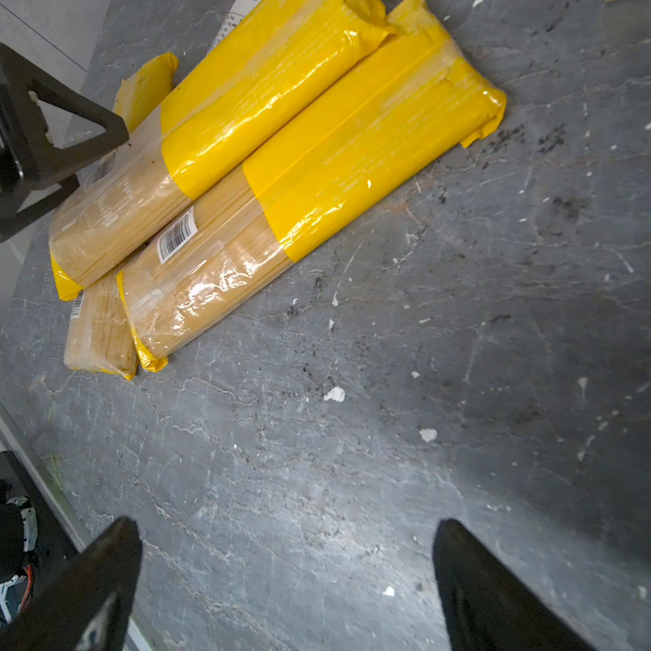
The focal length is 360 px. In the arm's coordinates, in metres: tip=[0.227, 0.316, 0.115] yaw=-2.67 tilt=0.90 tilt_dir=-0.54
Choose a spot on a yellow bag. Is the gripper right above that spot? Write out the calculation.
Yellow bag: at (413, 102)
Where the gripper would land: (402, 483)
Offset right in the picture ~ 0.029 m
Offset up in the picture ~ 0.175 m
Picture right, in the arm's axes = (cos(yaw), sin(yaw)) = (cos(-2.67), sin(-2.67)) = (-0.891, -0.454)
Picture up, in the arm's axes = (-sin(yaw), cos(yaw)) = (0.454, -0.891)
Move = offset right * picture right + offset up * picture up = 0.029 * (-0.891, -0.454) + 0.175 * (0.454, -0.891) = (0.054, -0.169) m
Target = tip + move = (0.227, 0.316) + (0.054, -0.169) = (0.281, 0.147) m
Length of the move = sqrt(0.054**2 + (-0.169)**2) = 0.177 m
Lined up (within 0.02 m)? 0.177 >= 0.02, so no
